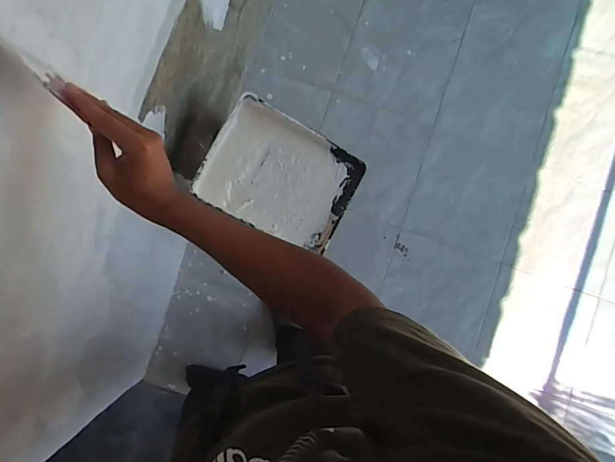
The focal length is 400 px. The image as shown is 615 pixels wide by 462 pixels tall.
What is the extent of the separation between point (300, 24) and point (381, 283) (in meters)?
0.966

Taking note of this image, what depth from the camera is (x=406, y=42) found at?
148.5 cm

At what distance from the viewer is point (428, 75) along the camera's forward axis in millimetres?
1470

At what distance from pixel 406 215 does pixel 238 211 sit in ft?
2.412

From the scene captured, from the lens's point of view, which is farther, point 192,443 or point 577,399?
point 577,399

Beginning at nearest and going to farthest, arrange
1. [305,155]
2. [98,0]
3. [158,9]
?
[98,0]
[158,9]
[305,155]

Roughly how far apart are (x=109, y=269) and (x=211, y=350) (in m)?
0.641

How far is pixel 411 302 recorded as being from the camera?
1450mm

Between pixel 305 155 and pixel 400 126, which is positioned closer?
pixel 305 155

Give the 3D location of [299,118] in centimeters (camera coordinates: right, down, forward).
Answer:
(-2.9, -40.6, 146.5)

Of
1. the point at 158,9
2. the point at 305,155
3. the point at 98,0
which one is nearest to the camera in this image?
the point at 98,0

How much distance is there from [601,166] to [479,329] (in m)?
0.697

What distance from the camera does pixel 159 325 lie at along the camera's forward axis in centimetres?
135.8

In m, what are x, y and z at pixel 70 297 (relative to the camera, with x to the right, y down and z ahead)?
(-0.425, 0.118, 0.724)

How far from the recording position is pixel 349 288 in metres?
0.425

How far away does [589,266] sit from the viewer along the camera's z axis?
4.616ft

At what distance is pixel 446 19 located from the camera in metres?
1.482

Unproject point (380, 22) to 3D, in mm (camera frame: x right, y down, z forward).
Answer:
(266, -758, 1473)

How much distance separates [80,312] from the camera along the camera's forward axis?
31.02 inches

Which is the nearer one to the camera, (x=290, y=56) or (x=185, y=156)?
(x=185, y=156)

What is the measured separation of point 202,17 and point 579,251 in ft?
4.575

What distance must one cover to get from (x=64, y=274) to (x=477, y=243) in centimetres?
129.9

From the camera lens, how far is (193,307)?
4.596ft
